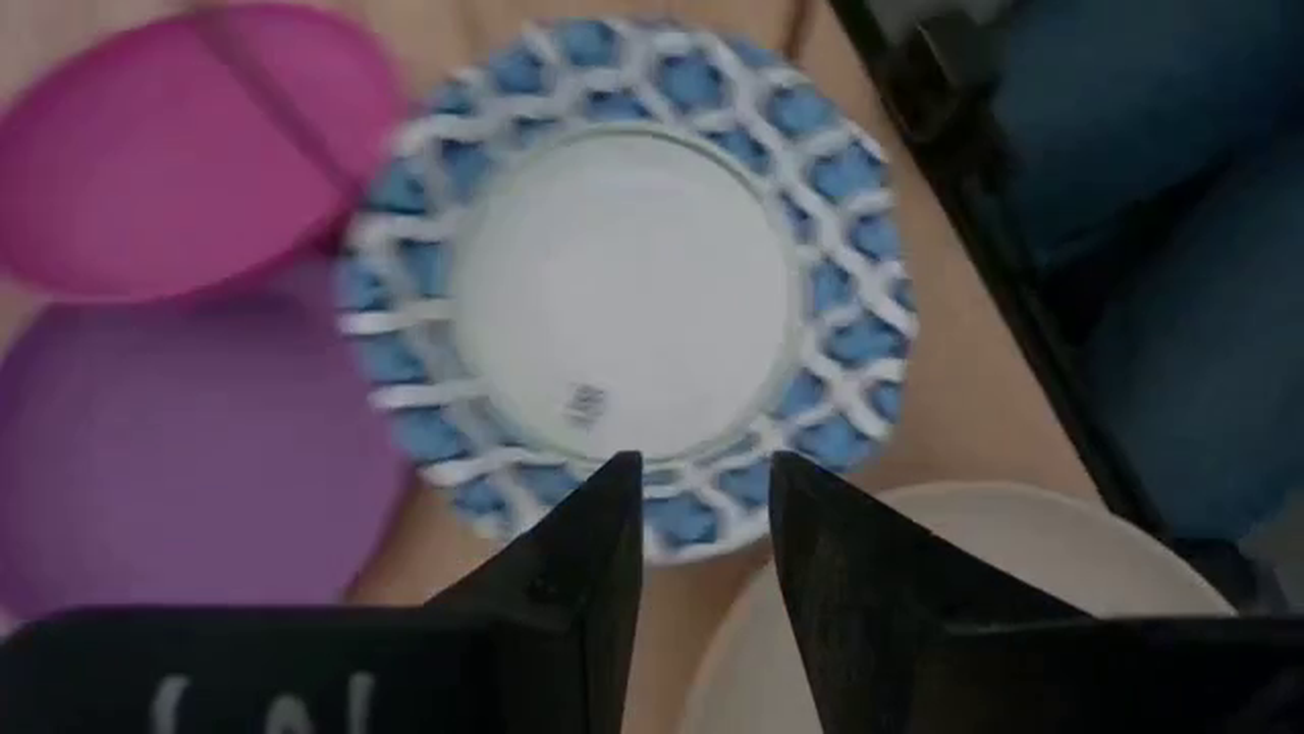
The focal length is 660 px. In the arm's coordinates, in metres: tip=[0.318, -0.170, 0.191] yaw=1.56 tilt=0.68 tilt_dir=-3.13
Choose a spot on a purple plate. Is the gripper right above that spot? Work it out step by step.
Purple plate: at (200, 465)
Spot straight below the gripper: (696, 541)
Gap right in the image ≈ -0.226 m
Gap up in the image ≈ 0.042 m
Image right, in the arm's axes = (cos(yaw), sin(yaw)) = (cos(1.56), sin(1.56)) = (0.011, 1.000)
Image up, in the arm's axes = (-sin(yaw), cos(yaw)) = (-1.000, 0.011)
Move = gap right × image right + gap up × image up = -0.226 × (0.011, 1.000) + 0.042 × (-1.000, 0.011) = (-0.044, -0.226) m
Goal = tip + move = (0.318, -0.170) + (-0.044, -0.226) = (0.274, -0.396) m
Distance to move = √((-0.044)² + (-0.226)²) = 0.230 m
Lined up (within 0.02 m)? 0.230 ≥ 0.02, so no
